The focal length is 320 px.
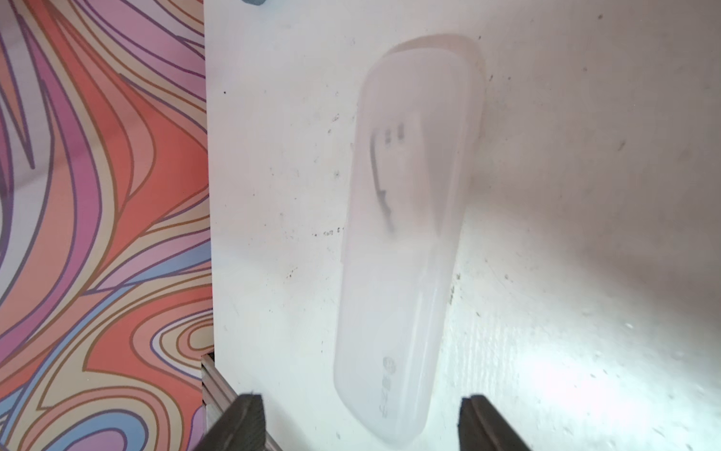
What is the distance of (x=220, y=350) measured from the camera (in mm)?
455

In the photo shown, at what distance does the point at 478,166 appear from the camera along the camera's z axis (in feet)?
0.531

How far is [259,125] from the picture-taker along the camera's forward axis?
1.077ft

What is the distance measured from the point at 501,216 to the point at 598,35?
0.076 meters

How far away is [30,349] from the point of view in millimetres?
388

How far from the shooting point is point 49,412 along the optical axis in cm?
40.5

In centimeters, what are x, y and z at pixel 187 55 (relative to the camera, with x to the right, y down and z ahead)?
(-23.9, -22.0, 45.5)

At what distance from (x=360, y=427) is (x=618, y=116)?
240 mm

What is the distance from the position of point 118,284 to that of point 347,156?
0.392m

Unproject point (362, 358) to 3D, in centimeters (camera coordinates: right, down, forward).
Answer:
(0.1, 8.2, 21.1)

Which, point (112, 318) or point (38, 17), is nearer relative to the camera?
point (38, 17)

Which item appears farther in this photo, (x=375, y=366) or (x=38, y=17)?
(x=38, y=17)

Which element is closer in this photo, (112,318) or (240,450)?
(240,450)

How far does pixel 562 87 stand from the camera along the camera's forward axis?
0.133 metres

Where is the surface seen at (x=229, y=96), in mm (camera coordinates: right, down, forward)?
(-149, -138, 373)

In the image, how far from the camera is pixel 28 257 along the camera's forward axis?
1.245 ft

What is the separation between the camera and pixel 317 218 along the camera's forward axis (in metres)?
0.268

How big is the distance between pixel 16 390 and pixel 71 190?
22.8cm

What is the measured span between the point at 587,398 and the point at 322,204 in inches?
7.79

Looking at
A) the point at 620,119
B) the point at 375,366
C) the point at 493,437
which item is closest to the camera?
the point at 493,437

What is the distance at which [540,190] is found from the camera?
0.463 ft

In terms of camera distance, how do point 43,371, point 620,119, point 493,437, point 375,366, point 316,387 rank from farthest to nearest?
point 43,371 > point 316,387 > point 375,366 > point 620,119 > point 493,437

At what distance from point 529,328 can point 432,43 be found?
0.147 m
